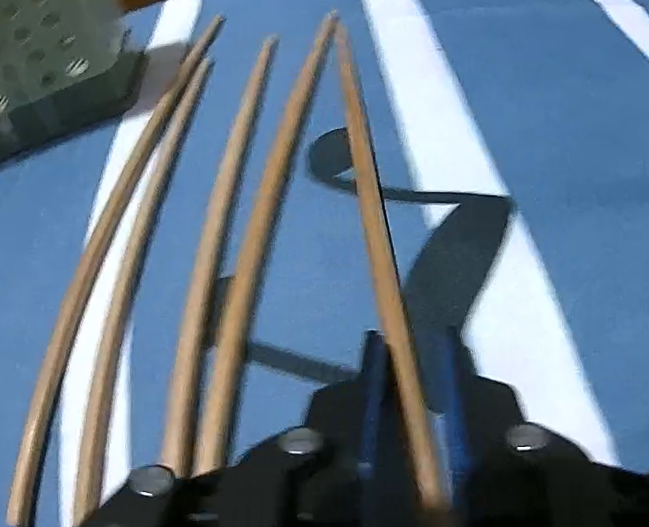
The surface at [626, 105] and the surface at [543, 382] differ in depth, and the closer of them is the surface at [543, 382].
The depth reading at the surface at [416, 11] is 23.0 centimeters.
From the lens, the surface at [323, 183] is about 17.2 centimeters away.
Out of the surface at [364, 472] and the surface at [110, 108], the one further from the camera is the surface at [110, 108].
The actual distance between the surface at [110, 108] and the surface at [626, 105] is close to 24.3 centimeters.
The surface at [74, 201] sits 19.6 centimeters from the camera.
